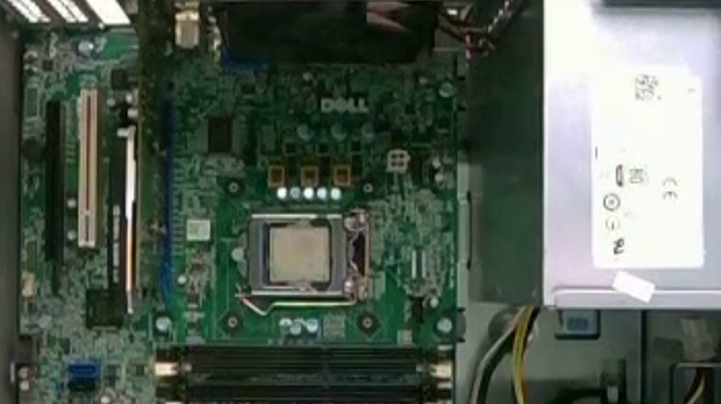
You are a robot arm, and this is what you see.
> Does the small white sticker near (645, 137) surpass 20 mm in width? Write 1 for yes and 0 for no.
1
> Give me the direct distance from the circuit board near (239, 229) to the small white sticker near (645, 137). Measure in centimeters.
22.0 cm
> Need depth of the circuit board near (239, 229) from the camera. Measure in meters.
0.453 m
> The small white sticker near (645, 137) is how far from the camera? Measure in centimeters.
31.2 cm
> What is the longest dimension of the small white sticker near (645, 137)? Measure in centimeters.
7.6 cm
